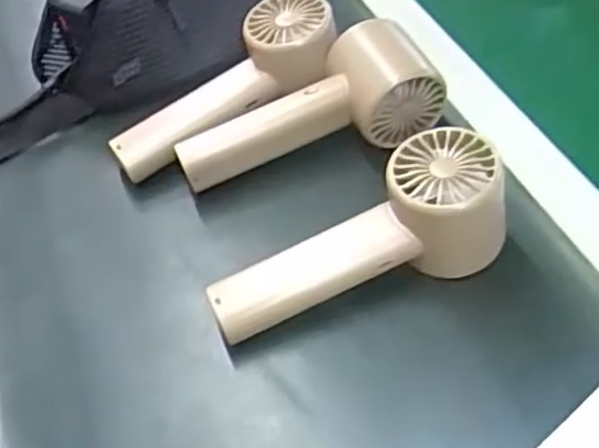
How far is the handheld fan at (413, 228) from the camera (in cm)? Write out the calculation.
Endpoints: (207, 288), (506, 200)
True span ≈ 15.7 cm
Span in the image = √((506 − 207)² + (288 − 200)²) = 312 px
Focal length ≈ 730 px
Depth = focal length × true span ÷ span in the image = 730 × 15.7 ÷ 312 = 36.7 cm
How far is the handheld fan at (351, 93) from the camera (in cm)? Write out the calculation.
Endpoints: (192, 192), (426, 59)
True span ≈ 16.2 cm
Span in the image = √((426 − 192)² + (192 − 59)²) = 269 px
Depth = focal length × true span ÷ span in the image = 730 × 16.2 ÷ 269 = 44.0 cm
